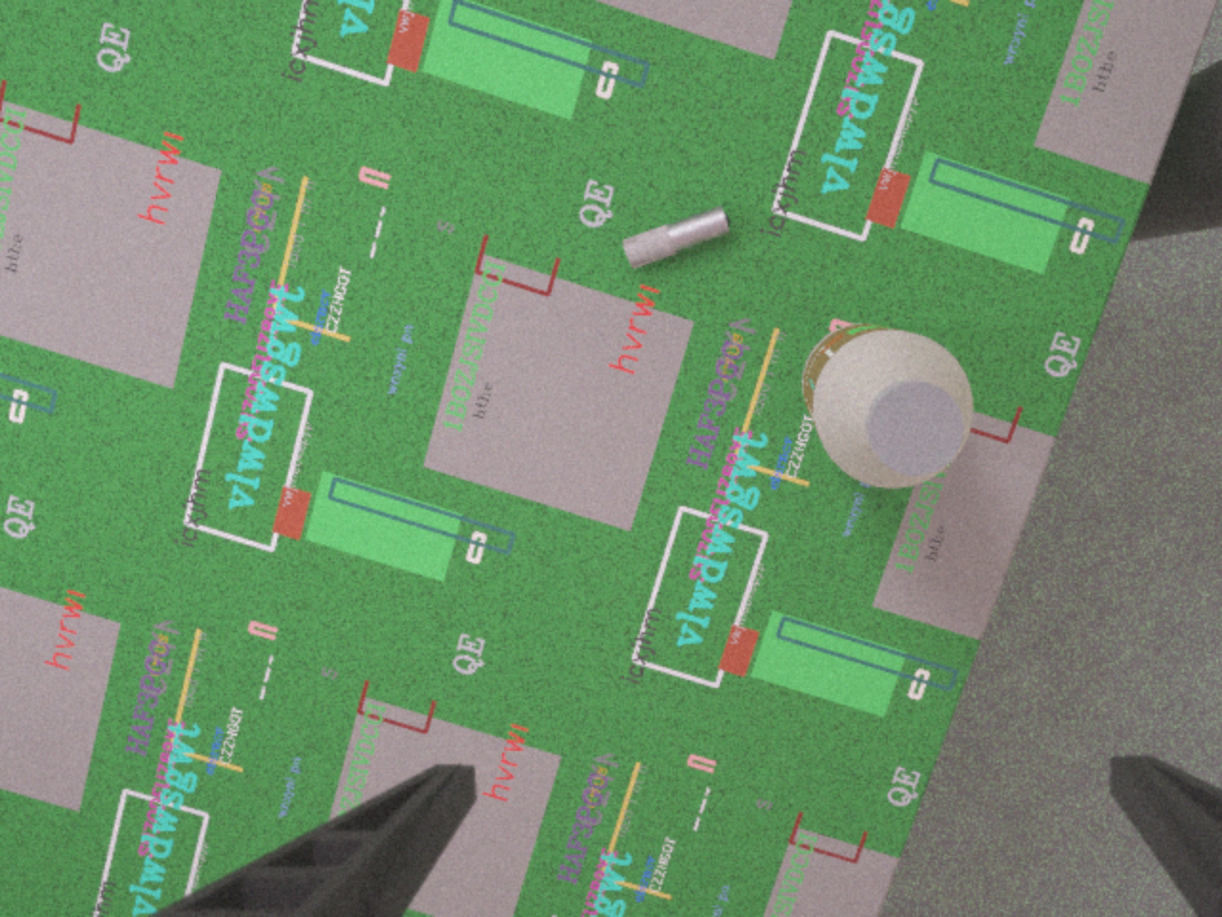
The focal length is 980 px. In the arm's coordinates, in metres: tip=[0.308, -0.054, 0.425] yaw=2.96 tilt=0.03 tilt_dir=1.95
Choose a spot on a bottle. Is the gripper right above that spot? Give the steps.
Bottle: pixel (898, 415)
Spot straight below the gripper: (770, 436)
Error right in the image ≈ 0.040 m
Error up in the image ≈ 0.030 m
Image right, in the arm's axes = (cos(yaw), sin(yaw)) = (cos(2.96), sin(2.96)) = (-0.984, 0.181)
Image up, in the arm's axes = (-sin(yaw), cos(yaw)) = (-0.181, -0.984)
Move = error right * image right + error up * image up = 0.040 * (-0.984, 0.181) + 0.030 * (-0.181, -0.984) = (-0.045, -0.022) m
Goal = tip + move = (0.308, -0.054) + (-0.045, -0.022) = (0.263, -0.076) m
Distance to move = sqrt((-0.045)^2 + (-0.022)^2) = 0.050 m
Lined up (within 0.02 m)? 0.050 >= 0.02, so no
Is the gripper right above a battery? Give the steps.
Battery: pixel (676, 237)
Spot straight below the gripper: (770, 436)
Error right in the image ≈ -0.041 m
Error up in the image ≈ 0.098 m
Image right, in the arm's axes = (cos(yaw), sin(yaw)) = (cos(2.96), sin(2.96)) = (-0.984, 0.181)
Image up, in the arm's axes = (-sin(yaw), cos(yaw)) = (-0.181, -0.984)
Move = error right * image right + error up * image up = -0.041 * (-0.984, 0.181) + 0.098 * (-0.181, -0.984) = (0.023, -0.104) m
Goal = tip + move = (0.308, -0.054) + (0.023, -0.104) = (0.331, -0.158) m
Distance to move = sqrt(0.023^2 + (-0.104)^2) = 0.107 m
Lined up (within 0.02 m)? 0.107 >= 0.02, so no
